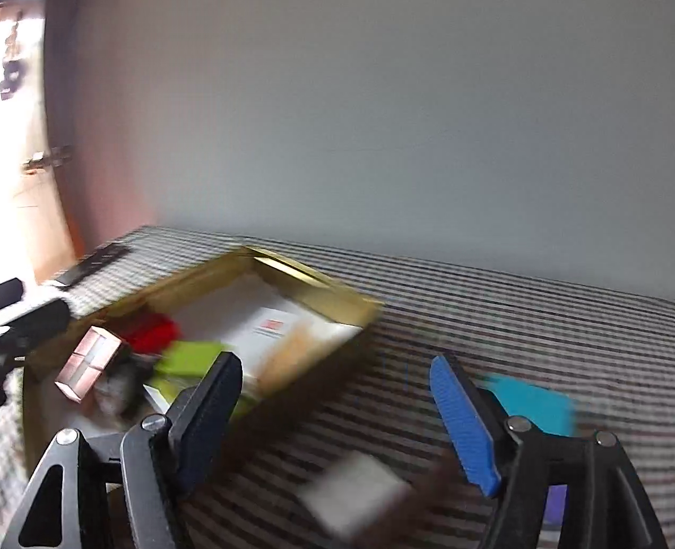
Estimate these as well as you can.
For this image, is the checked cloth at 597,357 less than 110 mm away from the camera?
no
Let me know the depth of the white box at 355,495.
140 mm
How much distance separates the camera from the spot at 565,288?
323 mm
